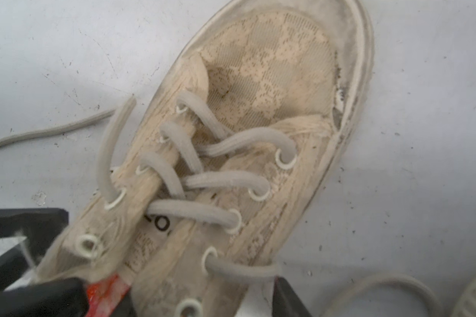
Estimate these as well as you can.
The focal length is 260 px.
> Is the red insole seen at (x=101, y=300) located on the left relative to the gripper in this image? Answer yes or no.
Yes.
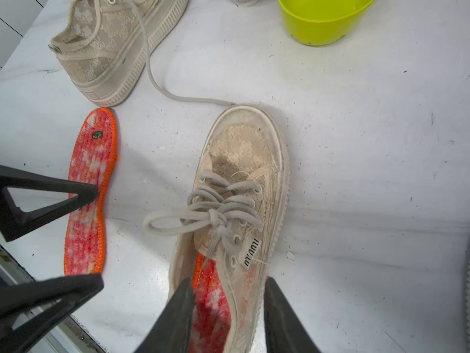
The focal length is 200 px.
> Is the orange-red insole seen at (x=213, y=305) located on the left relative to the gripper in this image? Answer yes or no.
Yes.
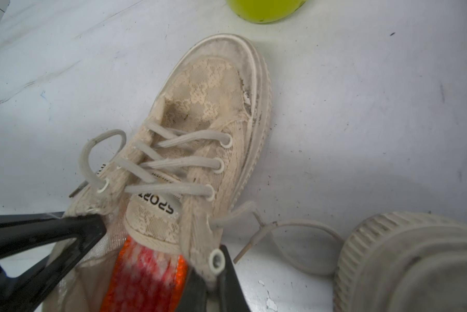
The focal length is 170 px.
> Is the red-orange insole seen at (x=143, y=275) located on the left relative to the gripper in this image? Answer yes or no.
Yes.
